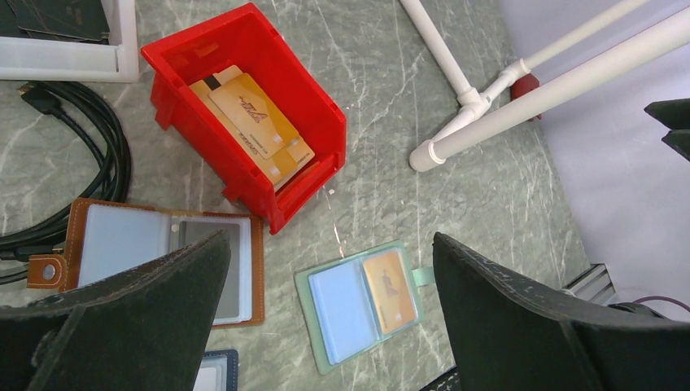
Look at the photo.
(1) Is the separation between the white bin at pixel (x=34, y=59) and the tool tip below 100 millimetres?
Options: No | Yes
Solution: No
(2) Is the separation between the red bin at pixel (x=236, y=40) and the tool tip below 400 millimetres?
Options: No | Yes
Solution: Yes
